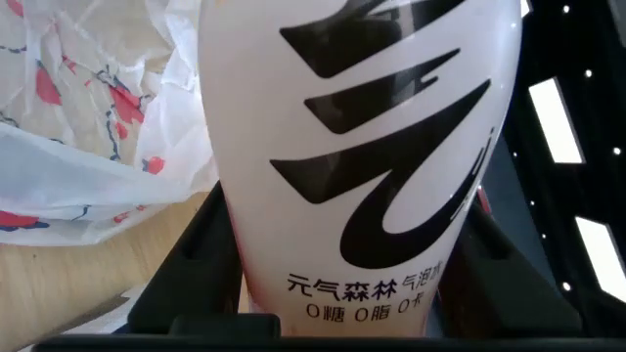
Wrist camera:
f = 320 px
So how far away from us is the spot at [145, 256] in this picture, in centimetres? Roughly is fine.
24cm
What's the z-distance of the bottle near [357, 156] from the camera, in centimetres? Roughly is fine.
6cm
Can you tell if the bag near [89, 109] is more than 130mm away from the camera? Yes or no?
Yes
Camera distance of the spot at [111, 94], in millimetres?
274mm
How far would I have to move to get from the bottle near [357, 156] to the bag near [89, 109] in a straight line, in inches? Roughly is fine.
10in
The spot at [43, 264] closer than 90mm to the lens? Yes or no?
No
